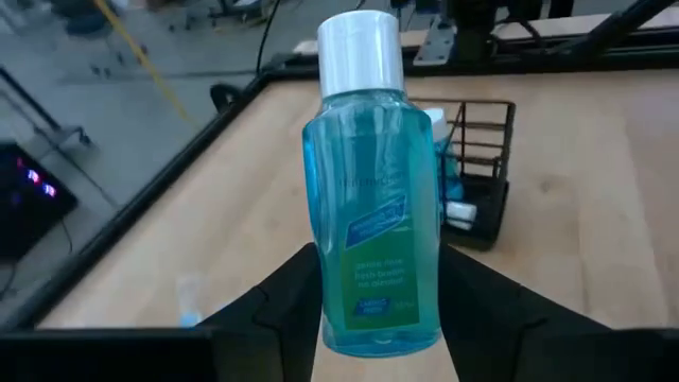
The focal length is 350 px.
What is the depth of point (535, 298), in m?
0.07
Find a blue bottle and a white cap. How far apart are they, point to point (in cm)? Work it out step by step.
Blue bottle: at (368, 153), depth ≈ 8.7 cm
White cap: at (359, 41), depth ≈ 9.1 cm
Difference in the image plane ≈ 3.0 cm
Depth difference = 9.1 - 8.7 = 0.4 cm
Distance = sqrt(difference in the image plane^2 + depth difference^2) = sqrt(3.0^2 + 0.4^2) = 3.0 cm
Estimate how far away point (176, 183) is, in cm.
48.4
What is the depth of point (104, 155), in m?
2.60
